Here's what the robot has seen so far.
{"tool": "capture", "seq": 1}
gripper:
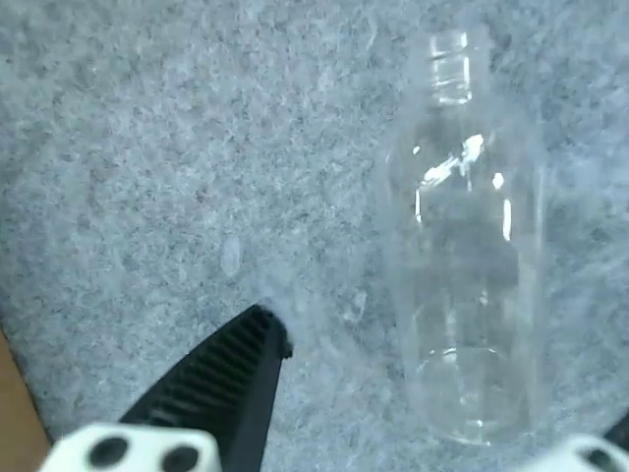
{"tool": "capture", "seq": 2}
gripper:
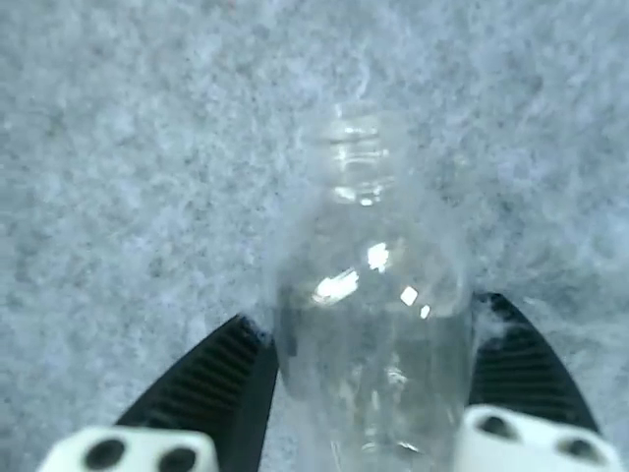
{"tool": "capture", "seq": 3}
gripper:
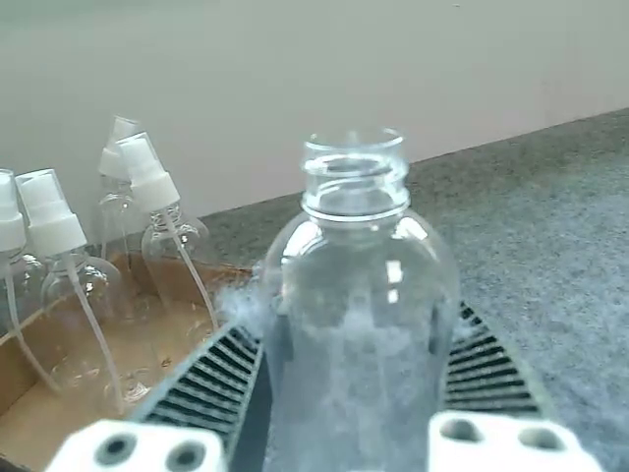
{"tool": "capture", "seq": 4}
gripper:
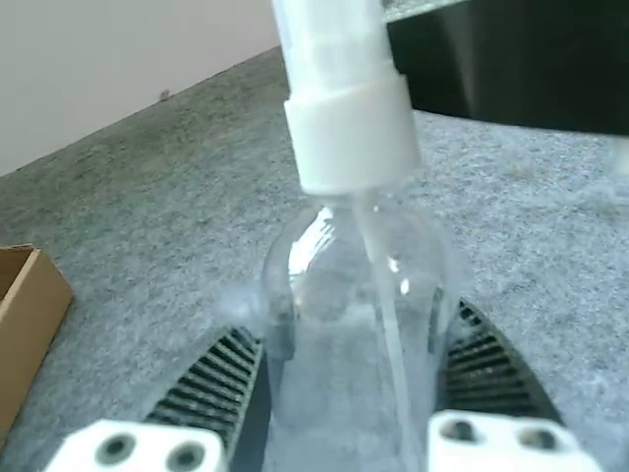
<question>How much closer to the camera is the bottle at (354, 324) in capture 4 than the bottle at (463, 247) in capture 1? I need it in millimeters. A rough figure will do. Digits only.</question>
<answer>57</answer>
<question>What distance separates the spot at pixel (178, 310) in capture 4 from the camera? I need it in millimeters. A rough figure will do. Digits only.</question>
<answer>260</answer>
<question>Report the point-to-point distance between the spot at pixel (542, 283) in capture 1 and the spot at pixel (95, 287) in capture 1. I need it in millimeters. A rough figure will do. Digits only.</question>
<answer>153</answer>
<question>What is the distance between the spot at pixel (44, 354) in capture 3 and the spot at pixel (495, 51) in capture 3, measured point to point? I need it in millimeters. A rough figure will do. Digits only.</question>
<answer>491</answer>
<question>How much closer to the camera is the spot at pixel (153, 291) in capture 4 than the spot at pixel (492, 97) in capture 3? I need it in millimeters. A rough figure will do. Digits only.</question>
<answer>221</answer>
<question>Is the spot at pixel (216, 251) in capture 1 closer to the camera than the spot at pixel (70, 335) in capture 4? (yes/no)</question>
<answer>Yes.</answer>
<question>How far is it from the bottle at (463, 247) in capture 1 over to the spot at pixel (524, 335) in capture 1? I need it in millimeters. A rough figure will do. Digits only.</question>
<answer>43</answer>
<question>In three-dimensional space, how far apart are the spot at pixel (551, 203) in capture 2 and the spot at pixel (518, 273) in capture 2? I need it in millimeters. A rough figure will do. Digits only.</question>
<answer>20</answer>
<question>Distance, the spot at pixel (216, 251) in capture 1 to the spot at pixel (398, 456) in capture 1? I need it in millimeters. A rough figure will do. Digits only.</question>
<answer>117</answer>
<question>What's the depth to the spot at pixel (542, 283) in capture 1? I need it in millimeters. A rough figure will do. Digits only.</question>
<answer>149</answer>
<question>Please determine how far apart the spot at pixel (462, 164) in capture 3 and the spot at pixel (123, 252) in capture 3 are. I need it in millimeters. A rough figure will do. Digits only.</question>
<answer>348</answer>
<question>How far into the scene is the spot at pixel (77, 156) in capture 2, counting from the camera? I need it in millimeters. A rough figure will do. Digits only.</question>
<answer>111</answer>
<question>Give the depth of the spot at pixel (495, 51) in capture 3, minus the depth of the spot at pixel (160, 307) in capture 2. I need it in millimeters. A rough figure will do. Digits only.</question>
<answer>342</answer>
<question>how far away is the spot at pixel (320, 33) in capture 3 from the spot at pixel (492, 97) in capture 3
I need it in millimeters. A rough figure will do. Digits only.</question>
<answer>211</answer>
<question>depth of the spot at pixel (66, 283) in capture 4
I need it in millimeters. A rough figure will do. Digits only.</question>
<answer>273</answer>
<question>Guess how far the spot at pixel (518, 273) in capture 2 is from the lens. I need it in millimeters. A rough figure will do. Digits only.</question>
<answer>116</answer>
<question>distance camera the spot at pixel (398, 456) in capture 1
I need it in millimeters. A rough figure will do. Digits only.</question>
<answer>186</answer>
